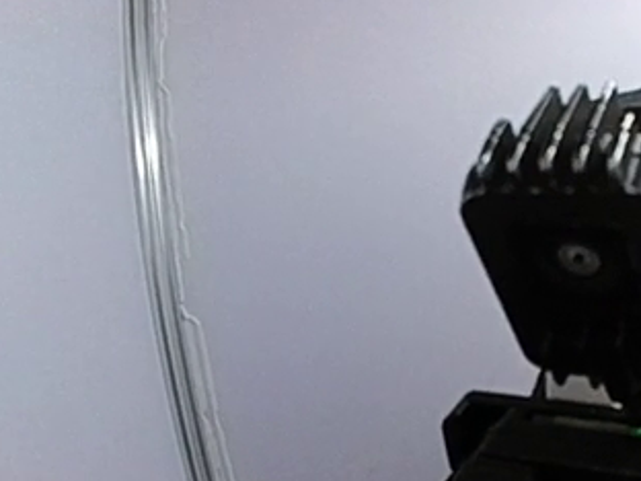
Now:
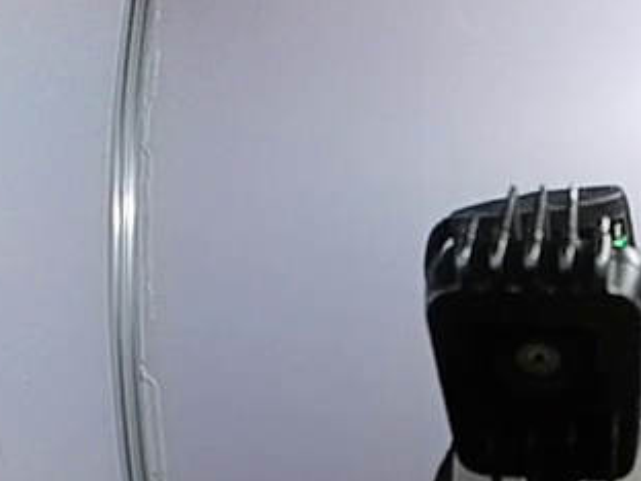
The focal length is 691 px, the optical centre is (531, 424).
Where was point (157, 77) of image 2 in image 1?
[165, 12]
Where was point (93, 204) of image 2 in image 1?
[114, 149]
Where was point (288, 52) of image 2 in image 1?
out of view
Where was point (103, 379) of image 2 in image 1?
[144, 323]
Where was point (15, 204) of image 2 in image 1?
[32, 161]
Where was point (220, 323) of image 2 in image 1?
[258, 254]
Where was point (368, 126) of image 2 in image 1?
[393, 37]
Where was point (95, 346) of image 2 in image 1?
[132, 291]
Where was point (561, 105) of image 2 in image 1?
out of view
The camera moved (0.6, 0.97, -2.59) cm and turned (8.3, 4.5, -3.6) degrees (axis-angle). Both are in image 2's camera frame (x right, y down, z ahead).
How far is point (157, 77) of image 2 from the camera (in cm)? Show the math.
Match in image 1: (165, 12)
Lens distortion: too large to triangulate
Estimated depth ≈ 80.3 cm
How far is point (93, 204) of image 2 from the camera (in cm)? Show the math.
Match in image 1: (114, 149)
Lens distortion: too large to triangulate
Estimated depth ≈ 78.4 cm
